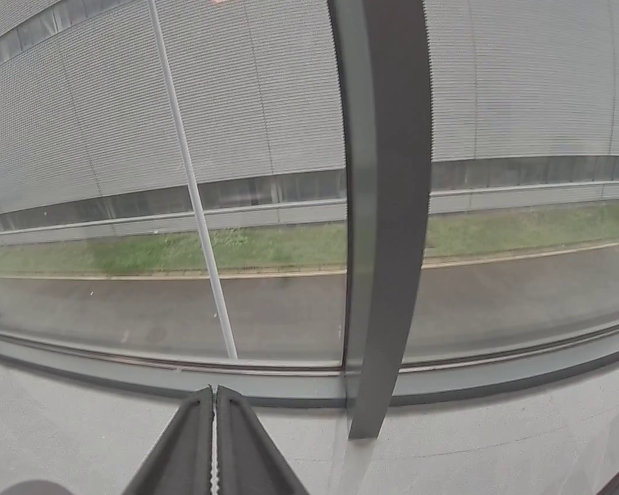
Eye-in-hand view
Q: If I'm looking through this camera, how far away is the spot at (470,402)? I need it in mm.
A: Looks like 714 millimetres.
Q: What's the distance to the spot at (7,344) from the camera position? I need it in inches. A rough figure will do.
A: It's roughly 27 inches from the lens.
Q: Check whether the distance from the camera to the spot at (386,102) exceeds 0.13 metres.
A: Yes.
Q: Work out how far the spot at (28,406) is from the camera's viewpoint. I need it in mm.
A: Approximately 560 millimetres.
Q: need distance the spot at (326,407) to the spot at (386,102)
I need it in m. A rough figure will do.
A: Somewhere around 0.66 metres.
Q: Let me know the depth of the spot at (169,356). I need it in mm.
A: Estimated at 729 millimetres.
